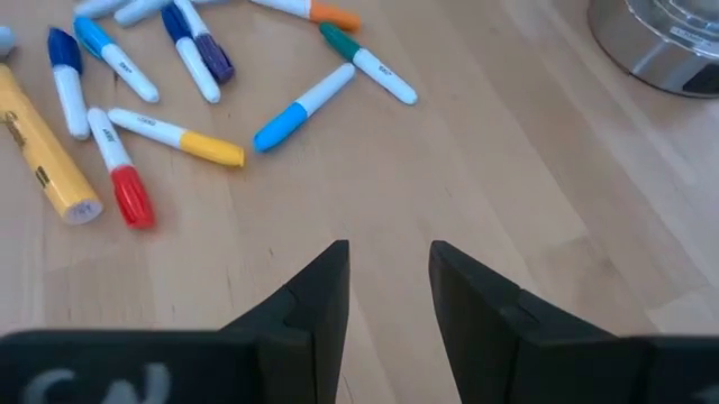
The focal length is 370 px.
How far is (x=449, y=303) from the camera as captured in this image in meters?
0.089

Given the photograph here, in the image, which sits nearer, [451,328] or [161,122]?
[451,328]

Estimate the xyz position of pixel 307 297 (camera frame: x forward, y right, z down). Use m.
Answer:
(0.071, -0.010, 0.019)

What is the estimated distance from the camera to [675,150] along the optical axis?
0.242 metres

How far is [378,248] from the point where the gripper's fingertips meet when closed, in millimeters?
87

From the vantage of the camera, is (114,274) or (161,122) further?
(161,122)

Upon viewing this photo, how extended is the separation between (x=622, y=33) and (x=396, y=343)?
27.2cm

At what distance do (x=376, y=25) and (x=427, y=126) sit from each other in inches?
3.75

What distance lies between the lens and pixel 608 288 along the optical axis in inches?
7.74

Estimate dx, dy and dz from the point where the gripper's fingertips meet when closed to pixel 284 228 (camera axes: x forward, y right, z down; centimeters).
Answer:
(8.8, -5.0, -0.4)

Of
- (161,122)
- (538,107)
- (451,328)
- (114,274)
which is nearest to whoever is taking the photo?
(451,328)

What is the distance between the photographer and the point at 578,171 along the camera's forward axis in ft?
0.750

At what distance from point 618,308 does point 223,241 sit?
0.211m

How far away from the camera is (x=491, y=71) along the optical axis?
0.260 metres

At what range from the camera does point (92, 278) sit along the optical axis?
17.8 cm

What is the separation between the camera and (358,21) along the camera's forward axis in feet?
0.848

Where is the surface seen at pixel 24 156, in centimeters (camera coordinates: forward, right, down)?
(20.3, -18.6, -2.5)

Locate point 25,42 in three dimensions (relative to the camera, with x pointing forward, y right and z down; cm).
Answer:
(23.8, -21.7, -10.4)

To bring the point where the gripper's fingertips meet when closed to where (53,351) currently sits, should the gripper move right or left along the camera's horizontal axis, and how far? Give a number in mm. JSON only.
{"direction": "left", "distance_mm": 41}

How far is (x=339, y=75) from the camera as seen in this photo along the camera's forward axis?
23.6cm

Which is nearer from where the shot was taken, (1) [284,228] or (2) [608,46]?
(1) [284,228]

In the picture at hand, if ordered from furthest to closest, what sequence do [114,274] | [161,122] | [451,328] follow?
[161,122], [114,274], [451,328]

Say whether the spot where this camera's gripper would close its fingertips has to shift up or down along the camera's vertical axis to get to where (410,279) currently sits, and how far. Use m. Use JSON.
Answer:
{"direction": "down", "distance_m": 0.022}

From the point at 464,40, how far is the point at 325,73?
4.31 inches

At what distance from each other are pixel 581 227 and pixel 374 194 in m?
0.122

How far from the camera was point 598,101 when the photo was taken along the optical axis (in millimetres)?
256

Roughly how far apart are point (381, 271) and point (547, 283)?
90mm
